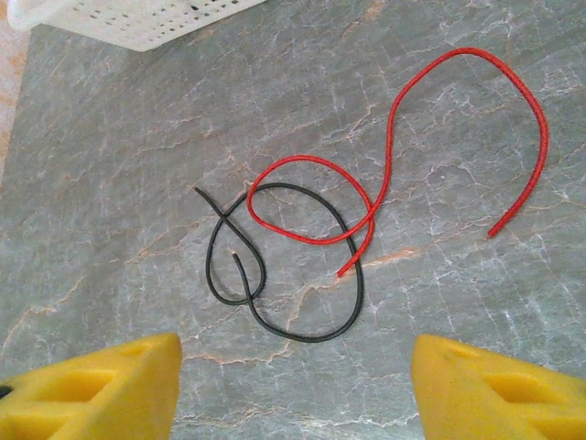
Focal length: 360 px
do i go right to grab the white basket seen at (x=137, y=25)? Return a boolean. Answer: false
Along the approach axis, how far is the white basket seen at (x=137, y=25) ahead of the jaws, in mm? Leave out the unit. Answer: 279
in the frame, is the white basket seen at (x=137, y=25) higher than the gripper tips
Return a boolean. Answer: true
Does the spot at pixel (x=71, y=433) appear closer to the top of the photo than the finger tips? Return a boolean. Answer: false
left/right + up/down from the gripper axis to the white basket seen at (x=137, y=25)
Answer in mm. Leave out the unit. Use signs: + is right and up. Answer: [-138, 87]
